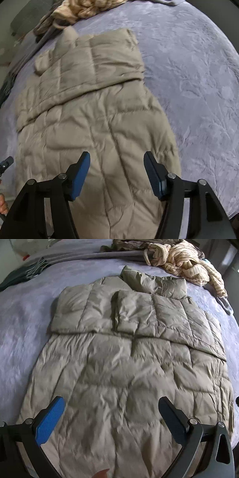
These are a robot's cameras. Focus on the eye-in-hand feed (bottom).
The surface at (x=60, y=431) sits 15.1 cm from the camera.
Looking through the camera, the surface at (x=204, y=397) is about 19.1 cm away.
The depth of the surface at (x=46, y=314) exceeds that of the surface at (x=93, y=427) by 11.3 cm.
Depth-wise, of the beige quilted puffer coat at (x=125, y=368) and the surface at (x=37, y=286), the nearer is the beige quilted puffer coat at (x=125, y=368).
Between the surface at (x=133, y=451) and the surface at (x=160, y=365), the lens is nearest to the surface at (x=133, y=451).
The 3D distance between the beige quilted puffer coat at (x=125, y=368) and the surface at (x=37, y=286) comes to 49.0 cm.
